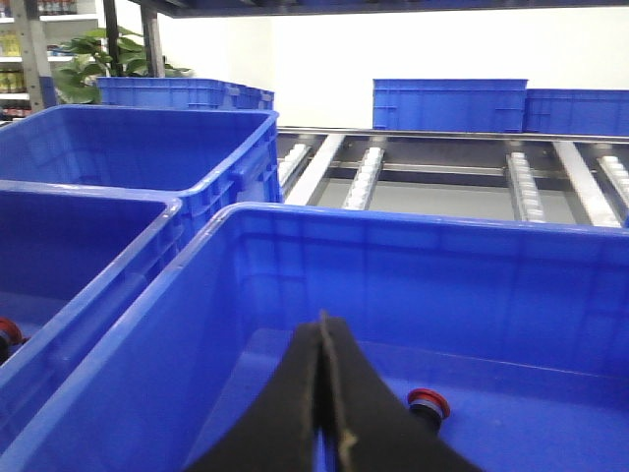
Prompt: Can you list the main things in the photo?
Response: Blue bins, a small red and black object, metal rails, a leafy plant, dark gripper

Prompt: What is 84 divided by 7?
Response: 12

Prompt: Measure the straight-line distance from the spot at (x=429, y=403) to the point at (x=19, y=250). I need it in inches. Number only.
Response: 20.3

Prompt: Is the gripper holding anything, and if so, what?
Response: No, nothing visible

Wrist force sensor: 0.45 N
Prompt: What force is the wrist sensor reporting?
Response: The wrist force sensor reports 0.45 N.

Prompt: At what distance from the camera does the point at (x=247, y=447) appear (inches)? Number only.
Response: 2.6

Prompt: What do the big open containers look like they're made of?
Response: Plastic

Prompt: Work out which of the spot at (x=429, y=403) and the spot at (x=442, y=176) is closer to the camera.
Response: spot at (x=429, y=403)

